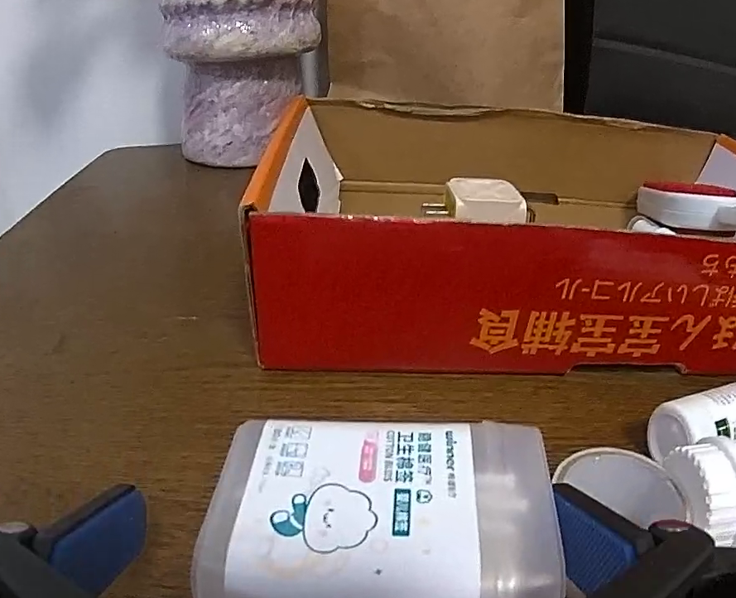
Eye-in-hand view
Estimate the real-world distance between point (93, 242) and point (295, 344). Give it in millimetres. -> Approximately 198 millimetres
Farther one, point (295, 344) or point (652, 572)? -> Point (295, 344)
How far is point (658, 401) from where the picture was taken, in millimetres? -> Approximately 239 millimetres
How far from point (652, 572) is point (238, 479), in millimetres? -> Approximately 91 millimetres
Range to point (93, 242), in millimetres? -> Approximately 366 millimetres
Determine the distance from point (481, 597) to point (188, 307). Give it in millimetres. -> Approximately 224 millimetres
